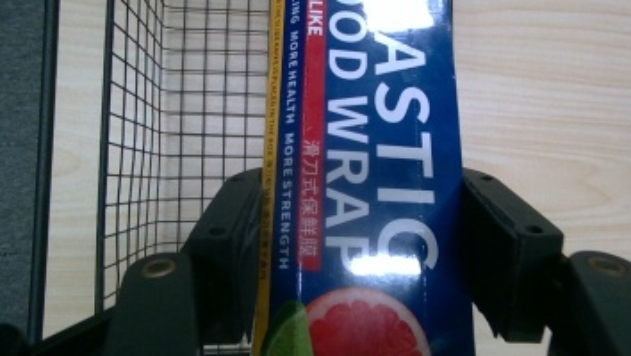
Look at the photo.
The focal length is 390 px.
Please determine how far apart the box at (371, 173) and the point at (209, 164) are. ~6.6 inches
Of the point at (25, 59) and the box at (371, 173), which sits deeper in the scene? the point at (25, 59)
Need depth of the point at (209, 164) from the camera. ~9.3 inches
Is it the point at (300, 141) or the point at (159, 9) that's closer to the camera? the point at (300, 141)
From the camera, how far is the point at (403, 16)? ~4.0 inches
